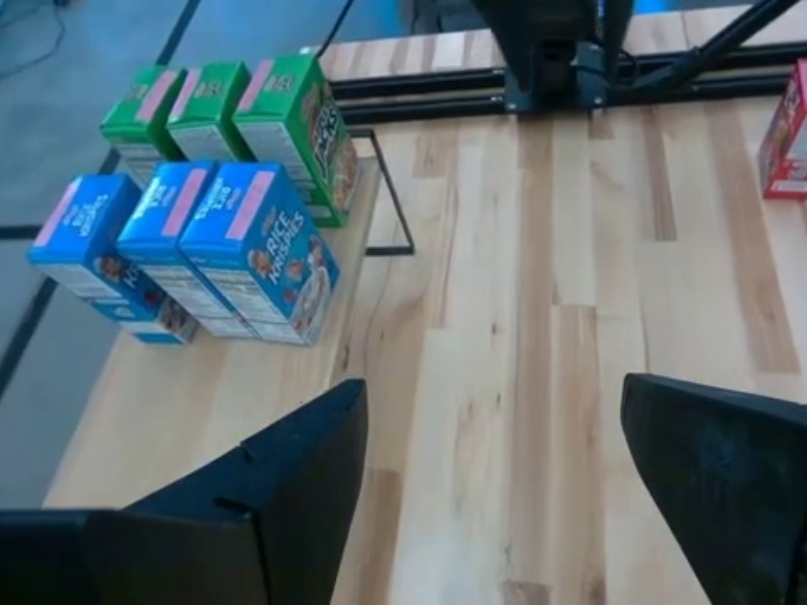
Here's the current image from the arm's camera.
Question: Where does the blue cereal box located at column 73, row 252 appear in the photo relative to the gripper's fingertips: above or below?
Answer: above

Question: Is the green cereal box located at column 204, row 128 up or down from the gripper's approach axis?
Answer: up

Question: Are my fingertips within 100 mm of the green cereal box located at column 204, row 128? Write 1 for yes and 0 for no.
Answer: 0

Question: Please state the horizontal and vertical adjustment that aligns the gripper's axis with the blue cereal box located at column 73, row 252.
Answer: left: 241 mm / down: 27 mm

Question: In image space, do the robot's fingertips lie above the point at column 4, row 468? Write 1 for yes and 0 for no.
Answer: 1

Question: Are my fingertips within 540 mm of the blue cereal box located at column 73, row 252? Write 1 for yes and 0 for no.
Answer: 1

